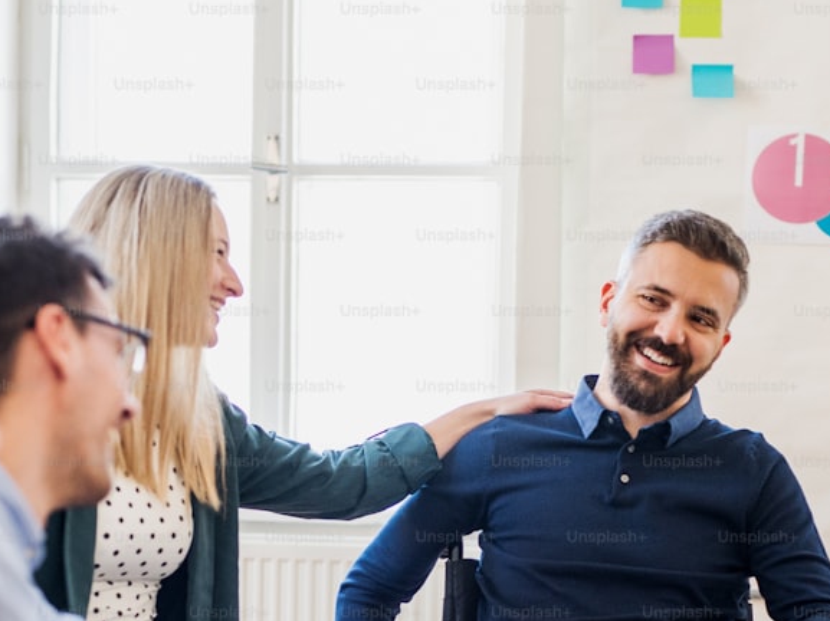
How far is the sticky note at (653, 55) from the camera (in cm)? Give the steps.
Edge pixels: (631, 55), (675, 55)
Actual span ≈ 10.0 cm
Apparent span = 675 − 631 = 44 px
Focal length ≈ 1420 px
Depth = focal length × actual span ÷ apparent span = 1420 × 10.0 ÷ 44 = 322.7 cm
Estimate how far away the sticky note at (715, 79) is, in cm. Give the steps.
Edge pixels: (691, 81), (734, 81)
Actual span ≈ 10.0 cm
Apparent span = 734 − 691 = 43 px
Depth = focal length × actual span ÷ apparent span = 1420 × 10.0 ÷ 43 = 330.2 cm
